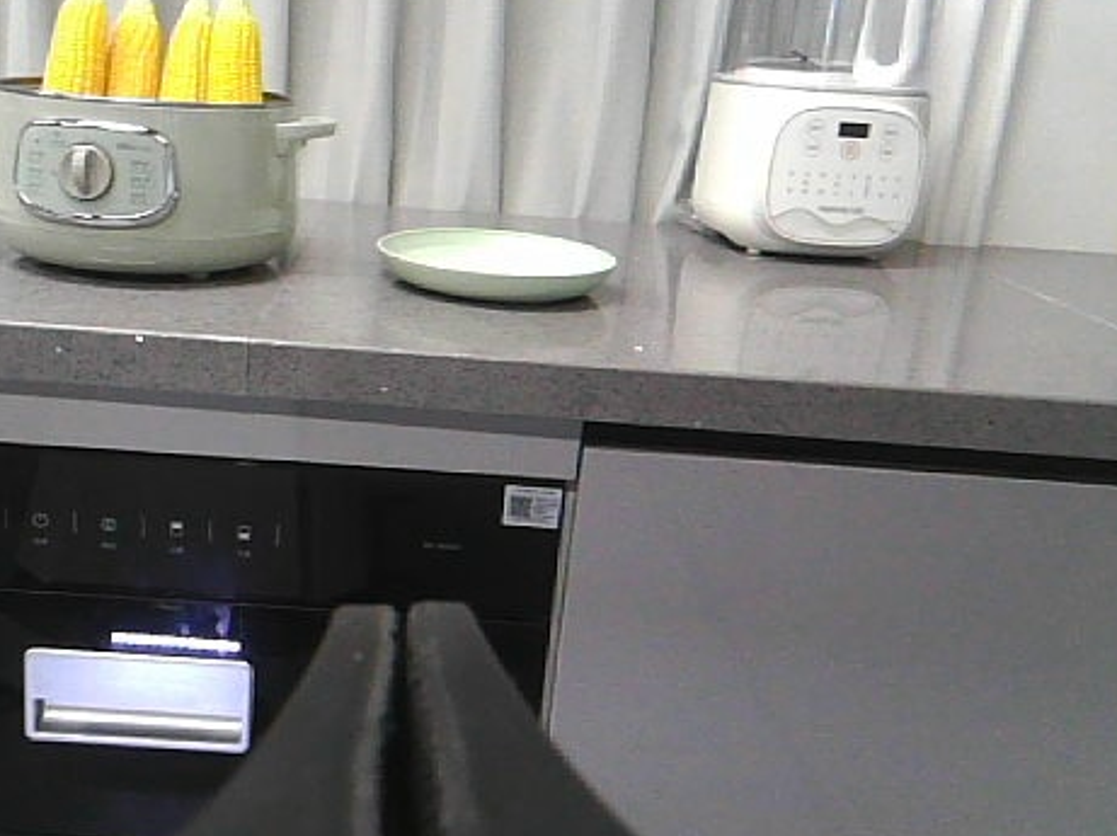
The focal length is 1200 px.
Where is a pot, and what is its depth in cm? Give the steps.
Position in the image: (102, 182)
Edge pixels: (137, 271), (149, 99)
Size in the image = sqrt((149 - 137)**2 + (271 - 99)**2) = 172 px
Physical size ~ 13.1 cm
Depth = focal length * physical size / size in the image = 1200 * 13.1 / 172 = 91.4 cm
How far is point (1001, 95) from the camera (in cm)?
133.7
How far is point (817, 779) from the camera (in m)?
0.887
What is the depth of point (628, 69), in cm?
133.8
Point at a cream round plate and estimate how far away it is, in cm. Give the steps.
Position in the image: (468, 262)
Edge pixels: (383, 258), (610, 270)
Size in the image = sqrt((610 - 383)**2 + (270 - 258)**2) = 227 px
Physical size ~ 18.9 cm
Depth = focal length * physical size / size in the image = 1200 * 18.9 / 227 = 99.9 cm
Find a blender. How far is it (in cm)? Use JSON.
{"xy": [820, 90], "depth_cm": 115.8}
